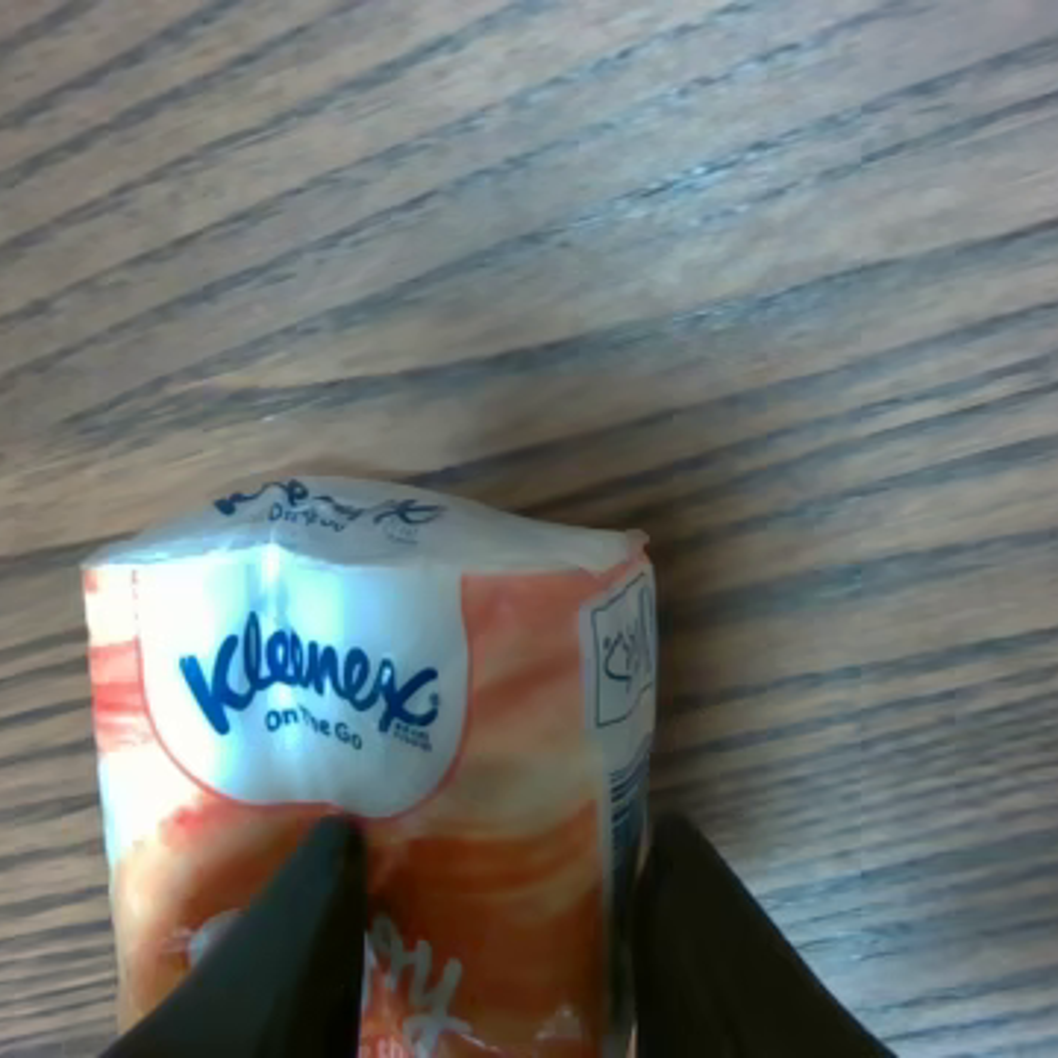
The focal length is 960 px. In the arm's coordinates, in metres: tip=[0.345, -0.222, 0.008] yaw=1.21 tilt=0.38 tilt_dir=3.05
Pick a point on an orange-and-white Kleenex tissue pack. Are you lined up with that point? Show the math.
Orange-and-white Kleenex tissue pack: pixel (377, 642)
Where the gripper would land: (478, 869)
Error right in the picture ≈ -0.007 m
Error up in the picture ≈ 0.025 m
Picture right, in the arm's axes = (cos(yaw), sin(yaw)) = (cos(1.21), sin(1.21)) = (0.353, 0.936)
Picture up, in the arm's axes = (-sin(yaw), cos(yaw)) = (-0.936, 0.353)
Move = error right * picture right + error up * picture up = -0.007 * (0.353, 0.936) + 0.025 * (-0.936, 0.353) = (-0.026, 0.002) m
New position = tip + move = (0.345, -0.222) + (-0.026, 0.002) = (0.319, -0.220) m
Distance to move = sqrt((-0.026)^2 + 0.002^2) = 0.026 m
Lined up (within 0.02 m)? 0.026 >= 0.02, so no
